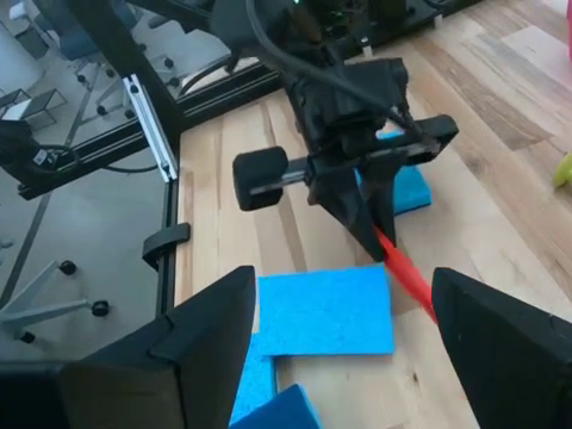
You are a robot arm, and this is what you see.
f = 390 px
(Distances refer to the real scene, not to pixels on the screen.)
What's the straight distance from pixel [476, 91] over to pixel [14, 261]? 2351 millimeters.
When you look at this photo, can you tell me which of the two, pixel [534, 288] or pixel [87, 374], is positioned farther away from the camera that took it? Pixel [534, 288].
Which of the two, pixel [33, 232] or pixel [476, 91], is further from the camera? Pixel [33, 232].
